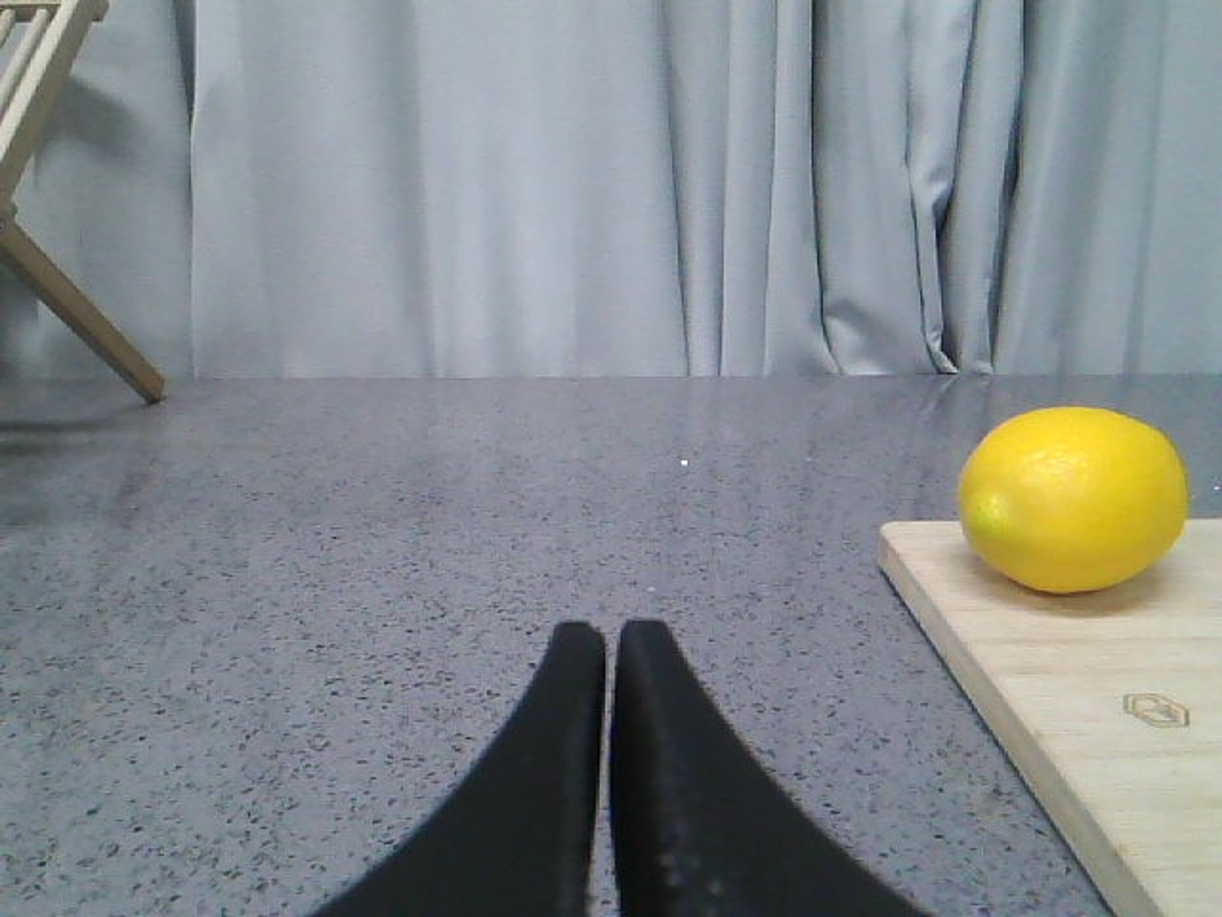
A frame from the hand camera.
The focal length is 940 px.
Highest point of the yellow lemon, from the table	3.2in
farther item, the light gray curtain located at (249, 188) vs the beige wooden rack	The light gray curtain
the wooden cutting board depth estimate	10.8in
